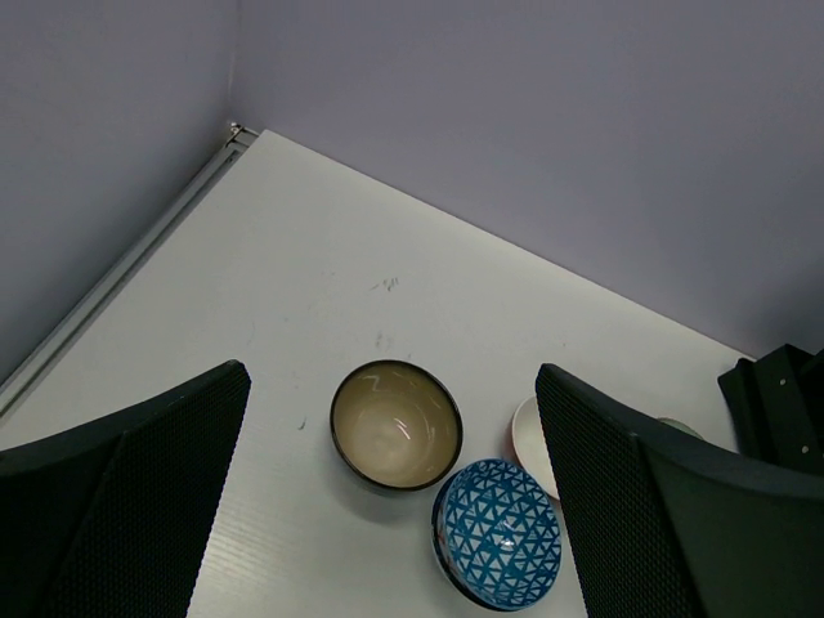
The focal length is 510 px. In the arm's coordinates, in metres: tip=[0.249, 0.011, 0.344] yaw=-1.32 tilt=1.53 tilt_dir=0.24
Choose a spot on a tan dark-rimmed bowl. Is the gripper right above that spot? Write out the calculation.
Tan dark-rimmed bowl: pixel (395, 426)
Spot straight below the gripper: (260, 571)
Error right in the image ≈ 0.104 m
Error up in the image ≈ 0.134 m
Image right, in the arm's axes = (cos(yaw), sin(yaw)) = (cos(-1.32), sin(-1.32)) = (0.248, -0.969)
Image up, in the arm's axes = (-sin(yaw), cos(yaw)) = (0.969, 0.248)
Move = error right × image right + error up × image up = 0.104 × (0.248, -0.969) + 0.134 × (0.969, 0.248) = (0.156, -0.068) m
Goal = tip + move = (0.249, 0.011) + (0.156, -0.068) = (0.405, -0.057) m
Length of the move = √(0.156² + (-0.068)²) = 0.170 m
Lined up (within 0.02 m)? 0.170 ≥ 0.02, so no
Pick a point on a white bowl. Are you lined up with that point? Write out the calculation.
White bowl: pixel (528, 444)
Spot straight below the gripper: (260, 571)
Error right in the image ≈ 0.257 m
Error up in the image ≈ 0.140 m
Image right, in the arm's axes = (cos(yaw), sin(yaw)) = (cos(-1.32), sin(-1.32)) = (0.248, -0.969)
Image up, in the arm's axes = (-sin(yaw), cos(yaw)) = (0.969, 0.248)
Move = error right × image right + error up × image up = 0.257 × (0.248, -0.969) + 0.140 × (0.969, 0.248) = (0.199, -0.214) m
Goal = tip + move = (0.249, 0.011) + (0.199, -0.214) = (0.448, -0.203) m
Length of the move = √(0.199² + (-0.214)²) = 0.292 m
Lined up (within 0.02 m)? 0.292 ≥ 0.02, so no
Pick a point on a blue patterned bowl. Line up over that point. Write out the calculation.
Blue patterned bowl: pixel (498, 533)
Spot straight below the gripper: (260, 571)
Error right in the image ≈ 0.206 m
Error up in the image ≈ 0.042 m
Image right, in the arm's axes = (cos(yaw), sin(yaw)) = (cos(-1.32), sin(-1.32)) = (0.248, -0.969)
Image up, in the arm's axes = (-sin(yaw), cos(yaw)) = (0.969, 0.248)
Move = error right × image right + error up × image up = 0.206 × (0.248, -0.969) + 0.042 × (0.969, 0.248) = (0.092, -0.189) m
Goal = tip + move = (0.249, 0.011) + (0.092, -0.189) = (0.341, -0.178) m
Length of the move = √(0.092² + (-0.189)²) = 0.210 m
Lined up already (within 0.02 m)? 0.210 ≥ 0.02, so no
